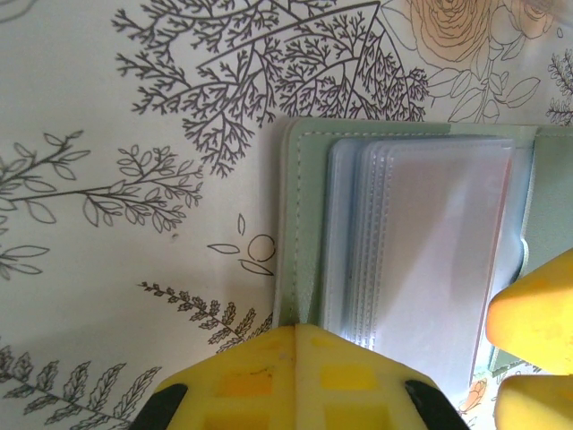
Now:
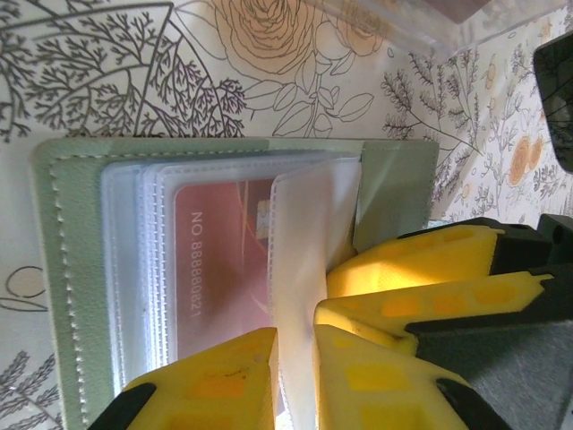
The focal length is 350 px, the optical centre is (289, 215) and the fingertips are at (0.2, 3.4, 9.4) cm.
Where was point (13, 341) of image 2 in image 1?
[248, 298]
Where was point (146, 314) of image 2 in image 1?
[352, 281]
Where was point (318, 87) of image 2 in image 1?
[489, 73]
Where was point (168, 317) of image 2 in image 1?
[372, 285]
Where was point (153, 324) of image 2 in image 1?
[357, 291]
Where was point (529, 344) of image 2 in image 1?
out of view
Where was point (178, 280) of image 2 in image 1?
[385, 250]
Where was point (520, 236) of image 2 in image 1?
out of view
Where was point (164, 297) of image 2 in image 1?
[371, 266]
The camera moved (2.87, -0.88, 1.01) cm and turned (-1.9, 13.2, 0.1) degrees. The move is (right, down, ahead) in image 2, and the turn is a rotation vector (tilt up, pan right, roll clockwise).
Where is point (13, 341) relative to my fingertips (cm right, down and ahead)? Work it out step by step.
Match in image 1: (248, 298)
Lens distortion: small
Corrected for the turn = (248, 298) rotated by (1.9, -13.2, -0.1) degrees = (163, 290)
Parallax in x = 163 - 13 = 150 px
Pixels from centre = 163 - 289 = -126 px
Depth = (focal length * move right - pixels from centre * move ahead) / parallax = (350 * 2.87 - (-126) * 1.01) / 150 = (1004.5 - (-127.26)) / 150 = 1131.76 / 150 = 7.5 cm
Right of the camera = (x - centre x) * depth / focal length = (13 - 289) * 7.5 / 350 = -5.9 cm
Down from the camera = (y - centre y) * depth / focal length = (341 - 215) * 7.5 / 350 = 2.7 cm
From the fingertips = (right, down, depth) - fingertips = (-5.9, 2.7, 7.5) - (0.2, 3.4, 9.4) = (-6.1, -0.7, -1.9) cm
Between the fingers? no
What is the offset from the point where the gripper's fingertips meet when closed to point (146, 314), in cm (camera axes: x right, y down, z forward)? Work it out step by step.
Match in image 1: (352, 281)
Lens distortion: small
Corrected for the turn = (352, 281) rotated by (1.9, -13.2, -0.1) degrees = (271, 268)
Parallax in x = 271 - 146 = 125 px
Pixels from centre = 271 - 289 = -18 px
Depth = (focal length * move right - pixels from centre * move ahead) / parallax = (350 * 2.87 - (-18) * 1.01) / 125 = (1004.5 - (-18.18)) / 125 = 1022.68 / 125 = 8.2 cm
Right of the camera = (x - centre x) * depth / focal length = (146 - 289) * 8.2 / 350 = -3.4 cm
Down from the camera = (y - centre y) * depth / focal length = (314 - 215) * 8.2 / 350 = 2.3 cm
From the fingertips = (right, down, depth) - fingertips = (-3.4, 2.3, 8.2) - (0.2, 3.4, 9.4) = (-3.6, -1.1, -1.2) cm
Between the fingers? maybe
